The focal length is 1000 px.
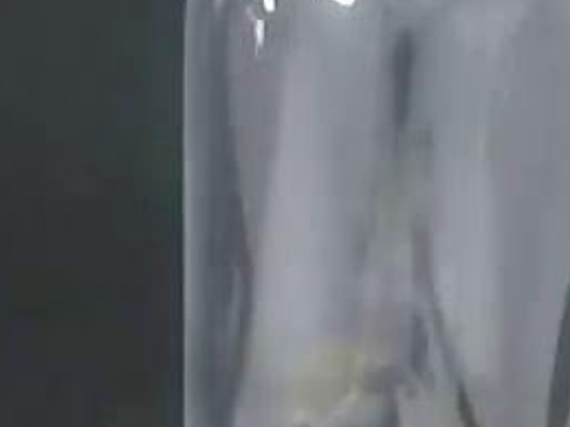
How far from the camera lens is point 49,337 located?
381 millimetres

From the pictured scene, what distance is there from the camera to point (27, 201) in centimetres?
41.2

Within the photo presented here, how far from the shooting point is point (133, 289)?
388 millimetres

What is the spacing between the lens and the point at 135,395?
36.6 cm

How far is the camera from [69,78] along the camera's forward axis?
44.0 cm

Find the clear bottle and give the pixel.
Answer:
[399,249]

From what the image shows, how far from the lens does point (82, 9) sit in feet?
1.50

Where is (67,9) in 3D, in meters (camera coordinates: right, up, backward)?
(-0.095, 0.088, -0.457)

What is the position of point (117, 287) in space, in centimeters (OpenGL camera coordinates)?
(-6.4, -2.9, -38.9)

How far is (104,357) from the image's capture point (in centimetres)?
37.5

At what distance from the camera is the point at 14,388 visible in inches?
14.65
